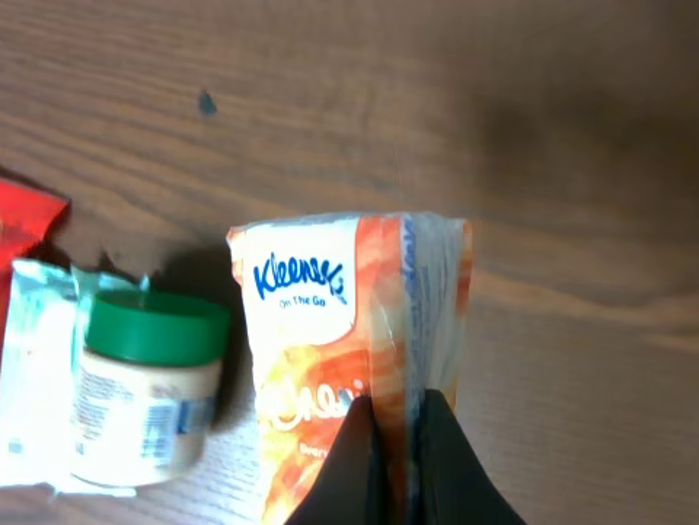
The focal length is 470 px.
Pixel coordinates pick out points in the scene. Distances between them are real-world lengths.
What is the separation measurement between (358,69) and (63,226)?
7.98 inches

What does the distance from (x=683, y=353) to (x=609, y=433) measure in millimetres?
58

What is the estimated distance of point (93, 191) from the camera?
29.8cm

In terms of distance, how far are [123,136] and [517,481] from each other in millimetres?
303

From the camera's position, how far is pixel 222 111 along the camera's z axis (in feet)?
0.929

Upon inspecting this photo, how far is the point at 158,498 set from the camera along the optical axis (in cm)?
29.0

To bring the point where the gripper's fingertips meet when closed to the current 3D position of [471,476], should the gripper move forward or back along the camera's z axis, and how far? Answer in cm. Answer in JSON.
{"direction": "back", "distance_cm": 3.4}

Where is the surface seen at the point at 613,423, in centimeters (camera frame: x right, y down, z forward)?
(14.2, 8.6, 24.1)

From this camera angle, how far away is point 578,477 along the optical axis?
0.802ft

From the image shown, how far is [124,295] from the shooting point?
0.257m

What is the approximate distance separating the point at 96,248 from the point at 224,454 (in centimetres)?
14.5

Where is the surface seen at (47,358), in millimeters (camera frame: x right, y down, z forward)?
(-166, 53, 275)

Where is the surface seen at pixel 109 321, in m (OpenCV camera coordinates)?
(-0.109, 0.027, 0.225)

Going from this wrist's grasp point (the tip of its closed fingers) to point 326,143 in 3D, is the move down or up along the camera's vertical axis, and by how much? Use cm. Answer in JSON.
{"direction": "up", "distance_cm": 10.2}

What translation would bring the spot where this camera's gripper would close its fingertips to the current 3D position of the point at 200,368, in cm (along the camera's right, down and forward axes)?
(-8.0, 1.7, 14.3)

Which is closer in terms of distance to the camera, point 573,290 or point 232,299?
point 573,290

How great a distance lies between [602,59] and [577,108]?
0.097 ft

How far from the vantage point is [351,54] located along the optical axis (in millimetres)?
269

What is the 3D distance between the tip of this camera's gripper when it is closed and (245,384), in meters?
0.201

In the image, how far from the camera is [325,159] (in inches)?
10.68

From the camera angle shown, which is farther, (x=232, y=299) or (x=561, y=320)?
(x=232, y=299)

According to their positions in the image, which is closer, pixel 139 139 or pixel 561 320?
pixel 561 320

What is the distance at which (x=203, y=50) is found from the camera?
28.5 cm

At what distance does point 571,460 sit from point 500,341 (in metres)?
0.074

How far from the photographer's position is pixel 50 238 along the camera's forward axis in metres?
0.304
